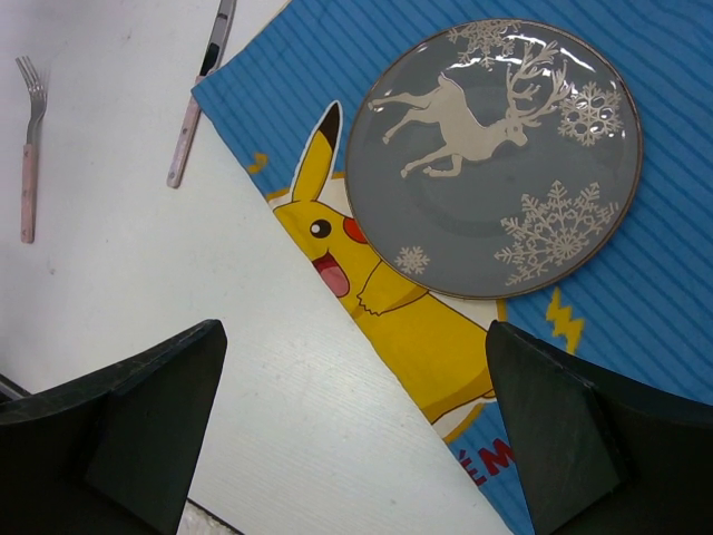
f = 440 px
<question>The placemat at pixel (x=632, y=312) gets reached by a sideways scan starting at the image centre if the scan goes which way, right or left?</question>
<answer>right</answer>
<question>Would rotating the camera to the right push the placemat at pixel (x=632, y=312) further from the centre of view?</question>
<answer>no</answer>
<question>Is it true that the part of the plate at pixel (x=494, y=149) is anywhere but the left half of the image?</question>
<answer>yes</answer>
